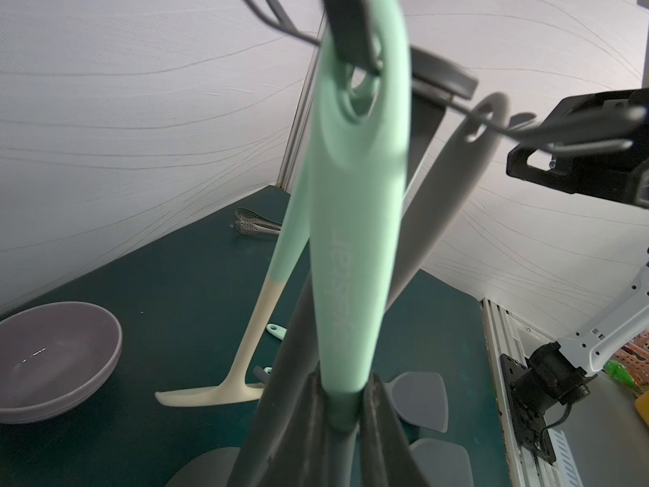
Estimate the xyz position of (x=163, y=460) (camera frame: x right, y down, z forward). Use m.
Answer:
(-0.171, 0.217, 0.313)

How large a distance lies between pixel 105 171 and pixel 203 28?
244mm

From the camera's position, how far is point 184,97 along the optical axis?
0.452 m

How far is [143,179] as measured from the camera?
0.464m

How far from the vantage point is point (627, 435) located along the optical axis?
57.7 cm

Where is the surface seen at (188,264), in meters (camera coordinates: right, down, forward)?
(-0.247, 0.035, 0.524)

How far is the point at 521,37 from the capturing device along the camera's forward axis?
553 millimetres

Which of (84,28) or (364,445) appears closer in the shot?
(364,445)

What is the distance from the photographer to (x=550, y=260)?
2.285 feet

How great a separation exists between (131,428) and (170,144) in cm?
38.1

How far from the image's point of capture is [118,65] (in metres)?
0.351

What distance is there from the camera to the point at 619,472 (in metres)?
0.496

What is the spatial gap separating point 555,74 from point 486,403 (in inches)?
26.36

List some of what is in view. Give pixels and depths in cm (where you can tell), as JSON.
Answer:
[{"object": "mint handle", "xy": [351, 236]}, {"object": "purple bowl", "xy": [40, 363], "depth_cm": 32.1}]

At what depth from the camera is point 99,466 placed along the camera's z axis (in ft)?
0.969

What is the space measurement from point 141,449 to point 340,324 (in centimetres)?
36.6

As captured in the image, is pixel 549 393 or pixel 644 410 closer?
pixel 549 393

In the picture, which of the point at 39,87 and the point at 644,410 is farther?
the point at 644,410
